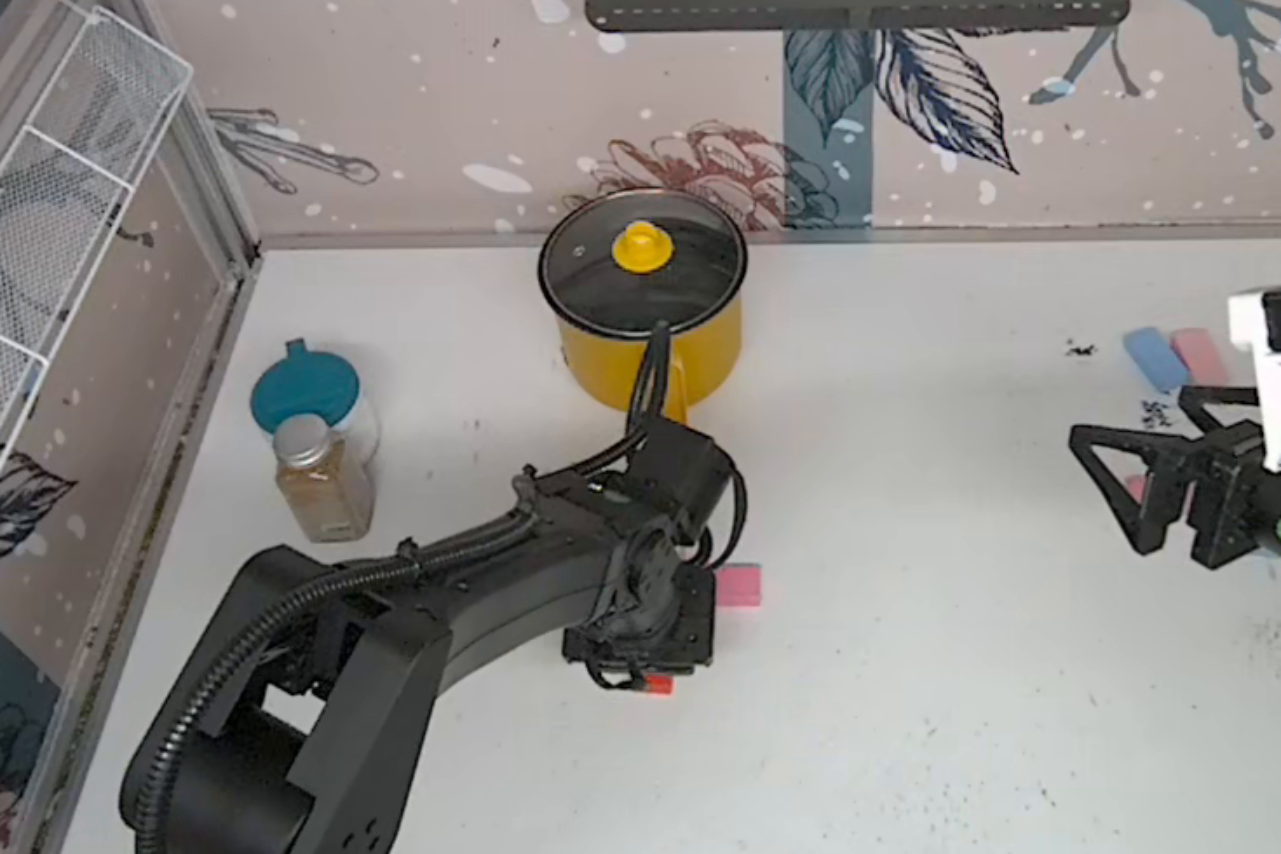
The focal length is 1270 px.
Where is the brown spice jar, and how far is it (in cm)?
(321, 474), 96.2 cm
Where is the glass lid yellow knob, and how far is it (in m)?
(628, 262), 1.035 m
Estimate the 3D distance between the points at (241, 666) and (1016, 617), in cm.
64.4
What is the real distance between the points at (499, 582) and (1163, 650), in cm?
58.0
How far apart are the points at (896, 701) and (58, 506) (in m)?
0.67
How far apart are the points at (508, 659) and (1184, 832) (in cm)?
52.1
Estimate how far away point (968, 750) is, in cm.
90.9
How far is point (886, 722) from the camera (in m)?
0.92
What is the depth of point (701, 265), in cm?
111.2
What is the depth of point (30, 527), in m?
0.96
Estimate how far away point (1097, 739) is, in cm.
92.8
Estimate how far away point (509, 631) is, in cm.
59.8
